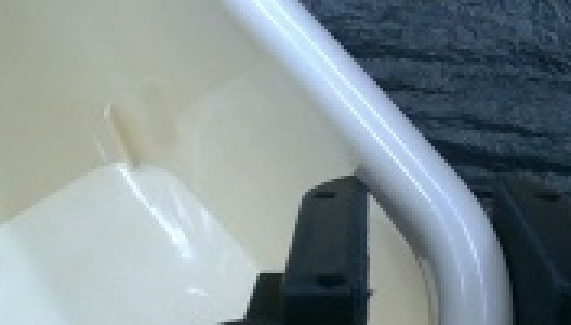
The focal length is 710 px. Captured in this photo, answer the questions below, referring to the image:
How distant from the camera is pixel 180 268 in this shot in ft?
0.81

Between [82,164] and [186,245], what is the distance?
47mm

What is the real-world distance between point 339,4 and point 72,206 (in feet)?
0.41

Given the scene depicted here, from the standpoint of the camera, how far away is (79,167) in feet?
0.85

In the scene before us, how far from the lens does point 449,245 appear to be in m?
0.09

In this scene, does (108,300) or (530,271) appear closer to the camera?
(530,271)

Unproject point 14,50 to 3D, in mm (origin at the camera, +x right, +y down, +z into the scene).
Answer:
(-81, -33, 224)

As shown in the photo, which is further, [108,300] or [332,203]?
[108,300]

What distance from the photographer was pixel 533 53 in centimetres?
26.1

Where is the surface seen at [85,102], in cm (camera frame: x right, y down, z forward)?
(-6.5, -1.9, 24.1)

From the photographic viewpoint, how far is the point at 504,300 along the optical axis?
0.284 ft

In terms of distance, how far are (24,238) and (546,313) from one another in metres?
0.21

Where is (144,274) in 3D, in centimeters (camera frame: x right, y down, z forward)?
(-4.7, 3.9, 24.6)

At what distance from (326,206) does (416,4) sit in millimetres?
197

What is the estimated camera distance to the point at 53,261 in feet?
0.82

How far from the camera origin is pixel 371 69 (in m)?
0.27

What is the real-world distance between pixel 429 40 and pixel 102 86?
12.0 centimetres

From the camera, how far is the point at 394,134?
9.6 cm

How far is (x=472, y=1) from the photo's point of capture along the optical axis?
270 mm
